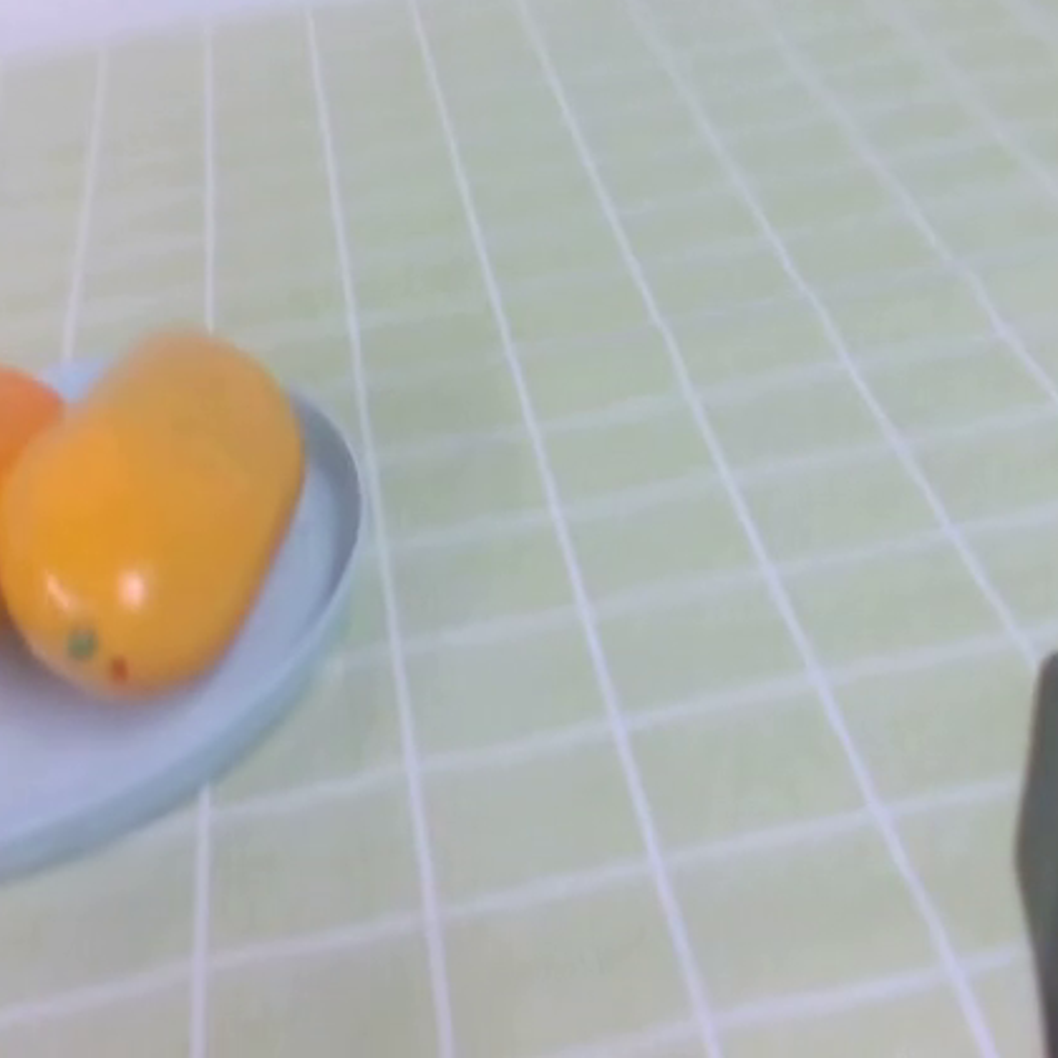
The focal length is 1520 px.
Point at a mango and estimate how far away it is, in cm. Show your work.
Location: (152, 510)
Edge pixels: (36, 441), (260, 581)
Span in pixels = √((260 − 36)² + (581 − 441)²) = 264 px
Physical span ≈ 6.3 cm
Distance from the camera = focal length × physical span / span in pixels = 1520 × 6.3 / 264 = 36.3 cm
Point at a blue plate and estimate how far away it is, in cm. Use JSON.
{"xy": [283, 620], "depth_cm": 40.5}
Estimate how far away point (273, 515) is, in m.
0.40
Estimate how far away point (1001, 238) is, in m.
0.52
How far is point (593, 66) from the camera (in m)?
0.67
